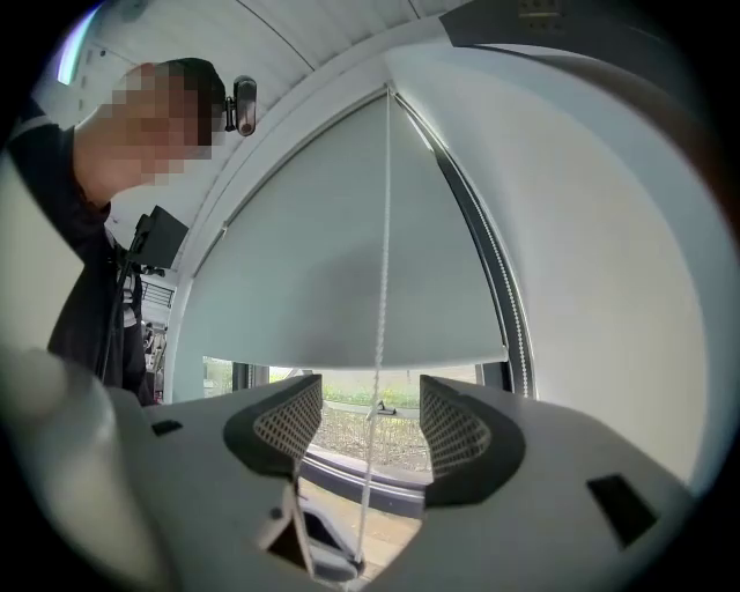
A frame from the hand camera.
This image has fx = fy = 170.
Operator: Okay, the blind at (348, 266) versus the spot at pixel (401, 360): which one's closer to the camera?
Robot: That would be the spot at pixel (401, 360).
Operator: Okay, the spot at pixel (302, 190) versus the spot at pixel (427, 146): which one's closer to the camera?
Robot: That would be the spot at pixel (427, 146).
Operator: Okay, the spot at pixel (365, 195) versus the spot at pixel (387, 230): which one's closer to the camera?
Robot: That would be the spot at pixel (387, 230).
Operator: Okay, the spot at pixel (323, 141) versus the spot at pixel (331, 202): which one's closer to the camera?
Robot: That would be the spot at pixel (331, 202).
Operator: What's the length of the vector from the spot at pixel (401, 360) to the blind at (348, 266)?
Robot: I get 10.3in.
